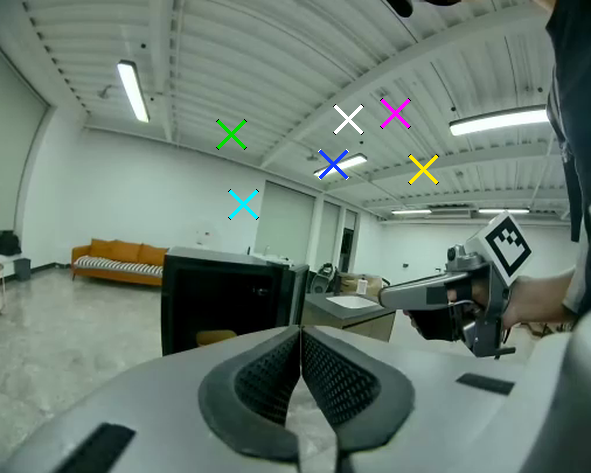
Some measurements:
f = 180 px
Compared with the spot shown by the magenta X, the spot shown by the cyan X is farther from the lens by 6.5ft.
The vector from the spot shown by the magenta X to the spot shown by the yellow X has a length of 4.7ft.
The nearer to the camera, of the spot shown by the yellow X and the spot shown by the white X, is the spot shown by the white X.
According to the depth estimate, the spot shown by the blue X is 10.0ft from the camera.
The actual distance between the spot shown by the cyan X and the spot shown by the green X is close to 4.9ft.
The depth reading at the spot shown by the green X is 9.9ft.
